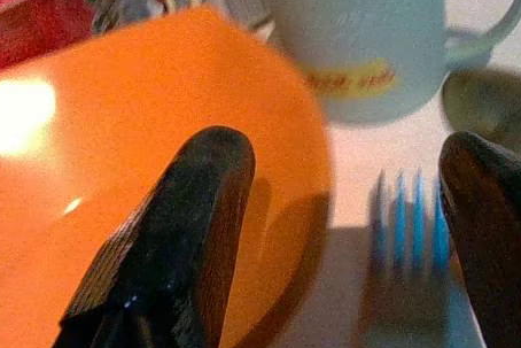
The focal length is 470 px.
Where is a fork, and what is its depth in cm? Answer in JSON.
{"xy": [406, 216], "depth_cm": 16.6}
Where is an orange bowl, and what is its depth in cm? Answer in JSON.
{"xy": [108, 182], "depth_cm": 20.2}
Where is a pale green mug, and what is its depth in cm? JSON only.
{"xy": [360, 8], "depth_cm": 17.1}
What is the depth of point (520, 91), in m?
0.20
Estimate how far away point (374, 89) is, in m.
0.20
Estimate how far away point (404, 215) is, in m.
0.17
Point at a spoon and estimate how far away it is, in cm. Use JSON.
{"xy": [505, 107], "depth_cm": 19.3}
